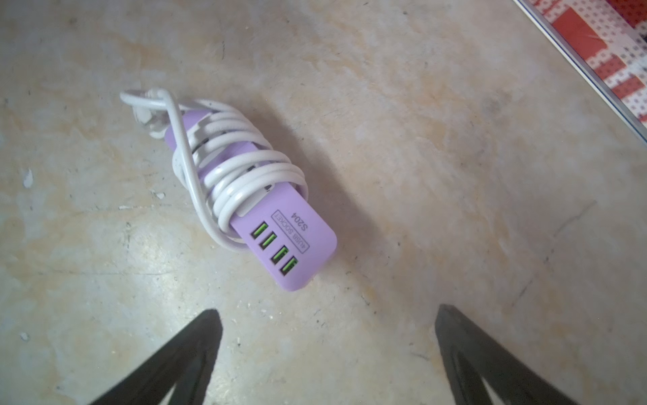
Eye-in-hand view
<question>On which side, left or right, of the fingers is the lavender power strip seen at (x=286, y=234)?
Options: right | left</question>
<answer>left</answer>
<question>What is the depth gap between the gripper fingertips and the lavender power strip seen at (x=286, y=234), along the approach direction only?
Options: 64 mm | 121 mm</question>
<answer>64 mm</answer>
